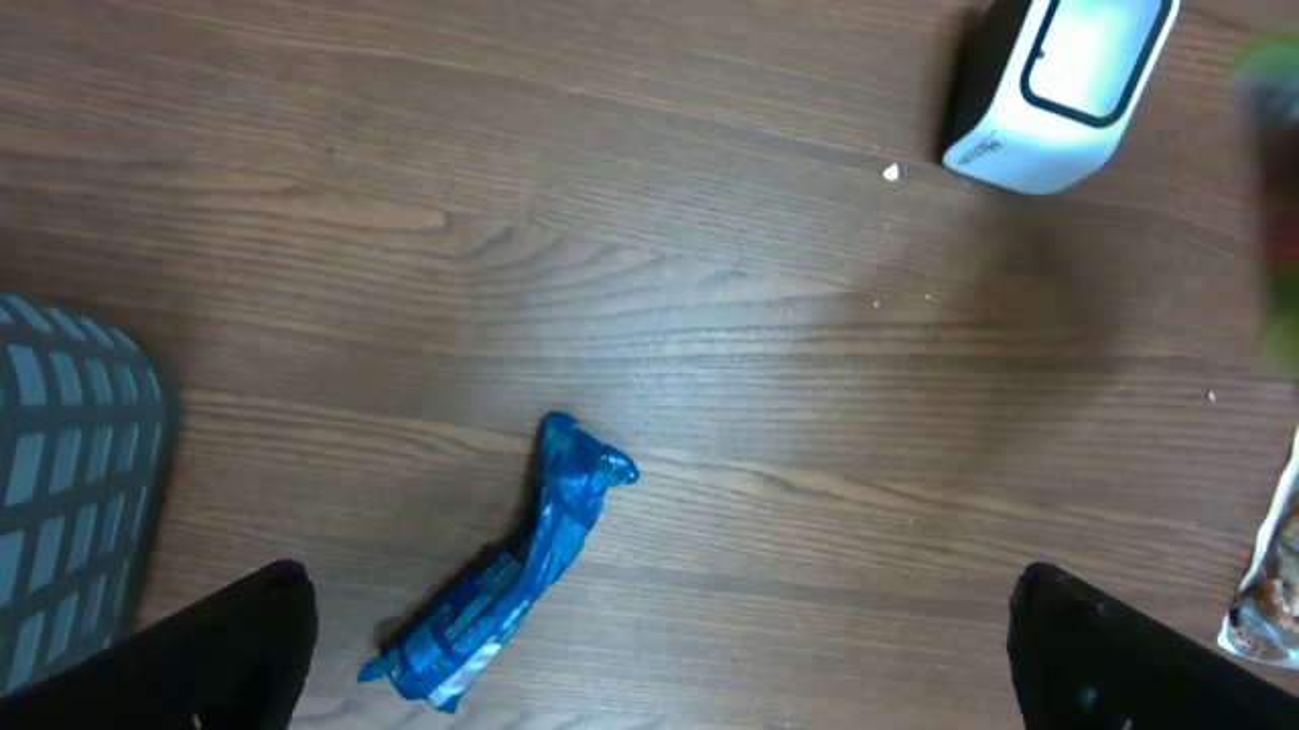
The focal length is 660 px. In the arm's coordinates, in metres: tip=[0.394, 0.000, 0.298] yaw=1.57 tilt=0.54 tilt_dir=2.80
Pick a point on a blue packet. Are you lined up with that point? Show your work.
Blue packet: at (435, 658)
Going straight down, the gripper lands at: (555, 450)
Offset right in the picture ~ -0.061 m
Offset up in the picture ~ -0.106 m
Picture right, in the arm's axes = (cos(yaw), sin(yaw)) = (cos(1.57), sin(1.57)) = (0.001, 1.000)
Picture up, in the arm's axes = (-sin(yaw), cos(yaw)) = (-1.000, 0.001)
Move = offset right * picture right + offset up * picture up = -0.061 * (0.001, 1.000) + (-0.106) * (-1.000, 0.001) = (0.106, -0.061) m
Goal = tip + move = (0.394, 0.000) + (0.106, -0.061) = (0.500, -0.061) m
Distance to move = sqrt(0.106**2 + (-0.061)**2) = 0.122 m
Lined up (within 0.02 m)? 0.122 >= 0.02, so no
